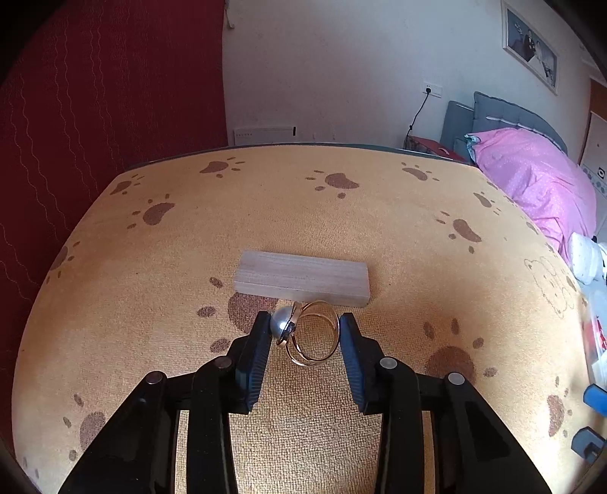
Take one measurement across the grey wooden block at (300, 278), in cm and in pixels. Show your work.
Actual size ≈ 9.0 cm
Edge pixels: (236, 271), (369, 286)
Apparent size = √((369 − 236)² + (286 − 271)²) = 134 px
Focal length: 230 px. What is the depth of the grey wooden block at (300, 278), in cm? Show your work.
Distance from the camera = focal length × actual size / apparent size = 230 × 9.0 / 134 = 15.4 cm
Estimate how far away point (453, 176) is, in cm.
34.1
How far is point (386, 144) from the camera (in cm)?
142.2
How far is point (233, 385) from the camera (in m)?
0.072
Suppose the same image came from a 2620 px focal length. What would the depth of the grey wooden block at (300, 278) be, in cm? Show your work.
Distance from the camera = focal length × actual size / apparent size = 2620 × 9.0 / 134 = 176.0 cm
